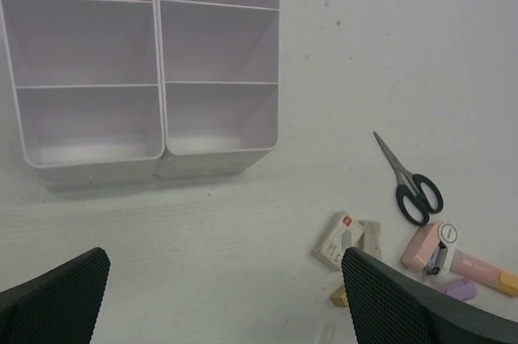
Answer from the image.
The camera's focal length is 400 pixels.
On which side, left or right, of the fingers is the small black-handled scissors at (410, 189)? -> right
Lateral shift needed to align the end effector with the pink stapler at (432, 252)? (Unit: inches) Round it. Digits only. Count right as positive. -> +8
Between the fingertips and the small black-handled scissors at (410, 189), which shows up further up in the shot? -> the small black-handled scissors at (410, 189)
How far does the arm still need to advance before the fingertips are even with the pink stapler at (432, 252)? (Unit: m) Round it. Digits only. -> 0.16
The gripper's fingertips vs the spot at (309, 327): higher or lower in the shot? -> higher
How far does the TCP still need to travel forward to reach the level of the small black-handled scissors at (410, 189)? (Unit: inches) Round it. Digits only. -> 9
